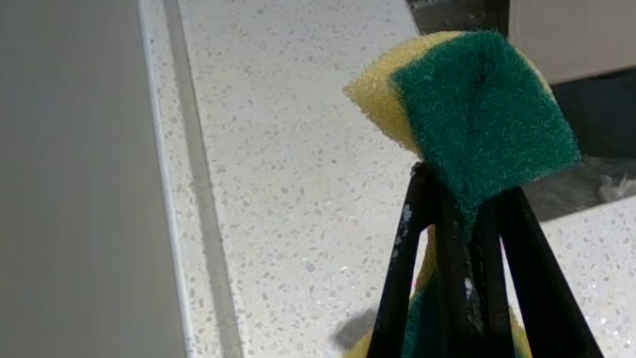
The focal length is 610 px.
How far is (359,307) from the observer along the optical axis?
311 millimetres

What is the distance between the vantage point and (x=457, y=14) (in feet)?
2.316

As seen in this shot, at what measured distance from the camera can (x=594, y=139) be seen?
61.2 cm

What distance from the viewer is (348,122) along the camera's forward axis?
37.2cm
